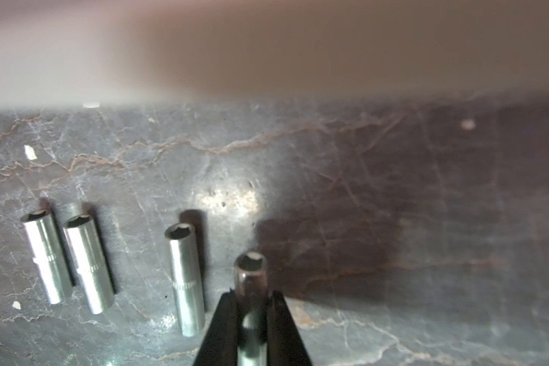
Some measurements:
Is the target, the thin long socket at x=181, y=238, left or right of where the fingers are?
Left.
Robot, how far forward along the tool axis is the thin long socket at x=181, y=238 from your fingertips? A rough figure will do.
Roughly 13 mm.
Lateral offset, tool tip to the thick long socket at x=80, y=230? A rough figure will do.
77 mm left.
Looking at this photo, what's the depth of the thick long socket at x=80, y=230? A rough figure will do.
Roughly 113 mm.
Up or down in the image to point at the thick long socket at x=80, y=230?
Up.
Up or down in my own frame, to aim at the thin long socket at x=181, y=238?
Up.
